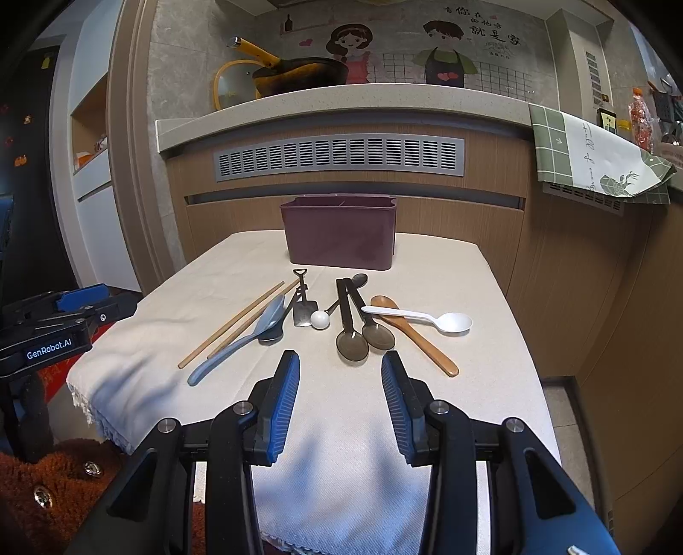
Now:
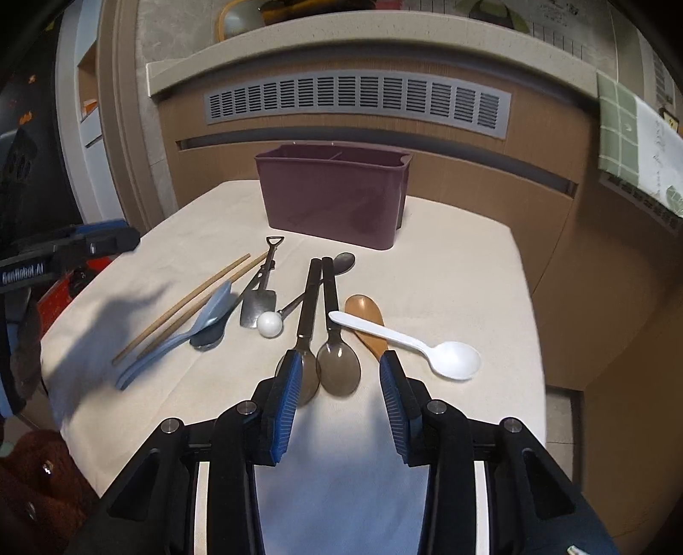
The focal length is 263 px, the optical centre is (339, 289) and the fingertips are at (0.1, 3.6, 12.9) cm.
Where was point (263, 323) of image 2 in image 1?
[316, 318]
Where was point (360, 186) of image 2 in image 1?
[364, 224]
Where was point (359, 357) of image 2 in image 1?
[391, 330]
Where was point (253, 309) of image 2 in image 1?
[301, 314]
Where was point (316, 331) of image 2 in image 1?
[355, 320]
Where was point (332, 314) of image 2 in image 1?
[363, 308]
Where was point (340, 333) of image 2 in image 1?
[372, 319]
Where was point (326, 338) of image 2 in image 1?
[363, 324]
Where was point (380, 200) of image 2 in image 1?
[380, 234]
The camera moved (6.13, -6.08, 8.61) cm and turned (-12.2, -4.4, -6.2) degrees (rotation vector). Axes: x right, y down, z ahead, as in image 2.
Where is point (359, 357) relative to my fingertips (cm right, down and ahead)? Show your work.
In image 1: (391, 330)
Lens distortion: small
Without the rotation = (391, 330) rotated by (12.2, 4.4, 6.2) degrees = (410, 280)
Disparity in y = 280 − 357 = -77 px
Pixels from centre = 280 − 289 = -9 px
Depth = (focal length × move down − pixels from centre × move ahead) / disparity = (263 × (-6.08) − (-9) × 8.61) / (-77) = (-1599.04 − (-77.49)) / (-77) = -1521.55 / (-77) = 19.8 cm
Right of the camera = (x − centre x) × depth / focal length = (359 − 339) × 19.8 / 263 = 1.5 cm
Down from the camera = (y − centre y) × depth / focal length = (357 − 289) × 19.8 / 263 = 5.1 cm
From the fingertips = (right, down, depth) − fingertips = (1.5, 5.1, 19.8) − (0.1, 3.6, 12.9) = (1.4, 1.5, 6.9) cm
If I closed now, would that point be between the fingertips? no
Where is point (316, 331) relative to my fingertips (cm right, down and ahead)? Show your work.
In image 1: (355, 320)
Lens distortion: small
Without the rotation = (355, 320) rotated by (12.2, 4.4, 6.2) degrees = (375, 267)
Disparity in y = 267 − 331 = -64 px
Pixels from centre = 267 − 289 = -22 px
Depth = (focal length × move down − pixels from centre × move ahead) / disparity = (263 × (-6.08) − (-22) × 8.61) / (-64) = (-1599.04 − (-189.42)) / (-64) = -1409.62 / (-64) = 22.0 cm
Right of the camera = (x − centre x) × depth / focal length = (316 − 339) × 22.0 / 263 = -1.9 cm
Down from the camera = (y − centre y) × depth / focal length = (331 − 289) × 22.0 / 263 = 3.5 cm
From the fingertips = (right, down, depth) − fingertips = (-1.9, 3.5, 22.0) − (0.1, 3.6, 12.9) = (-2.0, -0.1, 9.1) cm
If I closed now, would that point be between the fingertips? no
